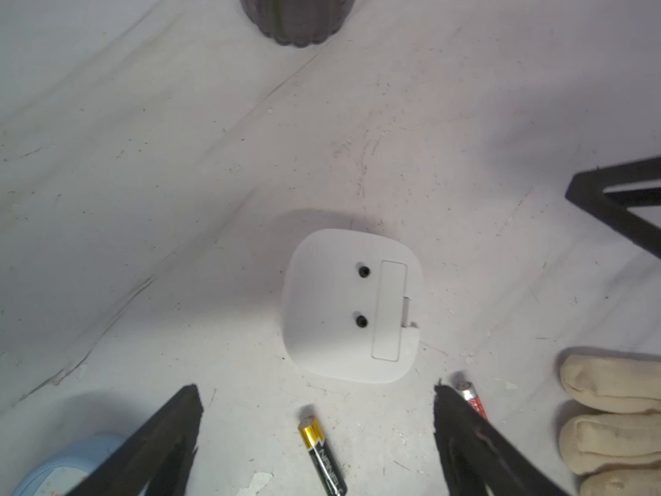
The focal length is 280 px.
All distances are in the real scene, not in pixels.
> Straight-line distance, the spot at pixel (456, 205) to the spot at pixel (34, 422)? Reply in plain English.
Straight-line distance, the spot at pixel (456, 205) to the spot at pixel (34, 422): 347 mm.
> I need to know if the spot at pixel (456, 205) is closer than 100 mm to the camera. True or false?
false
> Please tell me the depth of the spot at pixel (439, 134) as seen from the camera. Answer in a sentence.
Seen from the camera, the spot at pixel (439, 134) lies at a depth of 246 mm.
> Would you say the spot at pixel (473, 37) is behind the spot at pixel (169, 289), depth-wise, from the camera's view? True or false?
true
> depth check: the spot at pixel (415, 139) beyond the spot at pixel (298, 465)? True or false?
true
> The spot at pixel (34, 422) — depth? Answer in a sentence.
Along the camera's viewing axis, the spot at pixel (34, 422) is 185 mm out.
